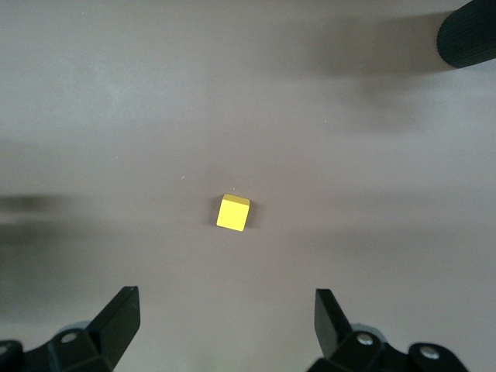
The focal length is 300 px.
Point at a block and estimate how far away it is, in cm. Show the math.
Location: (232, 213)
Edges: (229, 229), (237, 196)
Size in pixels = sqrt((237 - 229)^2 + (229 - 196)^2) = 34 px
Real size: about 6.3 cm
Distance from the camera = focal length * real size / size in pixels = 300 * 6.3 / 34 = 55.6 cm
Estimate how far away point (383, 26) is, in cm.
51.7
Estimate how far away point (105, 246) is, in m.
0.601
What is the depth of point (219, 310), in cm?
62.3
